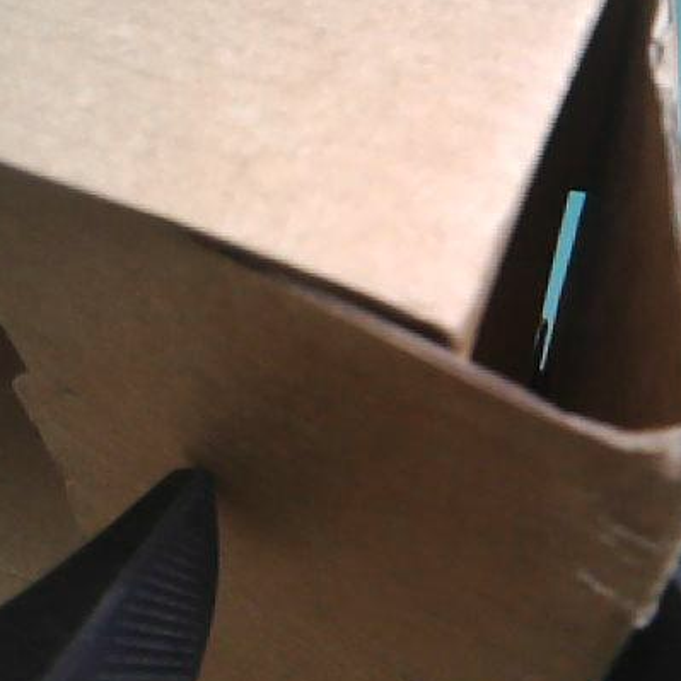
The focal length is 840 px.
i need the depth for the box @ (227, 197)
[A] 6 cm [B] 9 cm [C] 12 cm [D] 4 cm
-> B
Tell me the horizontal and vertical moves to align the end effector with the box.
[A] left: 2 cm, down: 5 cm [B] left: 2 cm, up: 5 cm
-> B
